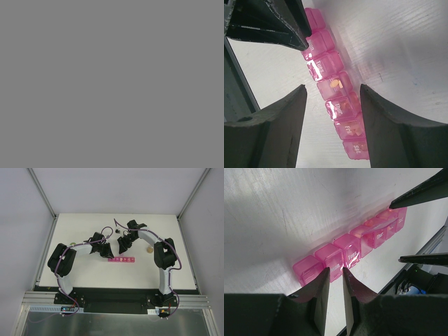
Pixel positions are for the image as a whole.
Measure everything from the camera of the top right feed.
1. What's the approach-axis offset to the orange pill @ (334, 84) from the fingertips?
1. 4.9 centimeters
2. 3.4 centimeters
2. 3.4 centimeters
